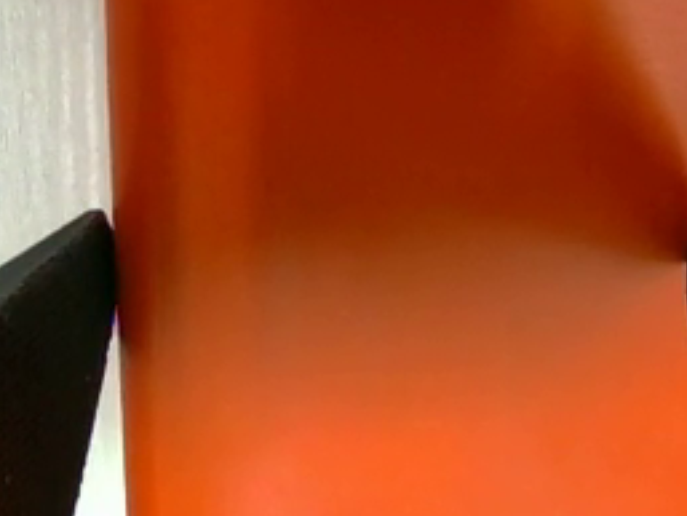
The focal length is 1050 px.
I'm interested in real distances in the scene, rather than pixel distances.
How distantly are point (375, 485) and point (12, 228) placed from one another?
90 millimetres

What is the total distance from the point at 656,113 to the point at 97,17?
10.0cm

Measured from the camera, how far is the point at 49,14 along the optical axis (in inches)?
7.17

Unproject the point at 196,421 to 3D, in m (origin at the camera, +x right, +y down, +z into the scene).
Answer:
(-0.020, 0.022, 0.150)

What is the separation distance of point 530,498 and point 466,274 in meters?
0.043

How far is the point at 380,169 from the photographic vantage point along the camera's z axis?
0.437ft

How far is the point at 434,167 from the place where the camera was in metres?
0.134

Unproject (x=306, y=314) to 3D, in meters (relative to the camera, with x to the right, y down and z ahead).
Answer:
(-0.005, 0.007, 0.143)

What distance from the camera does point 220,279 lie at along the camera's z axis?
0.139 m

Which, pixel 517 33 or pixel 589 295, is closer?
pixel 517 33

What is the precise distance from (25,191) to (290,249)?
0.083 meters

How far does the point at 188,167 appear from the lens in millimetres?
130

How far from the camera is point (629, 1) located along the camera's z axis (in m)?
0.125

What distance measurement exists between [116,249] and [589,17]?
0.068 meters

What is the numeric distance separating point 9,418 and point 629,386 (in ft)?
0.289

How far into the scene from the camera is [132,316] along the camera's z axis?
0.144 m

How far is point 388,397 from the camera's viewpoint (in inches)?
5.99

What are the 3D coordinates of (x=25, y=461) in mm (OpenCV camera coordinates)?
(-34, 21, 118)

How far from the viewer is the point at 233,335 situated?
0.144 meters
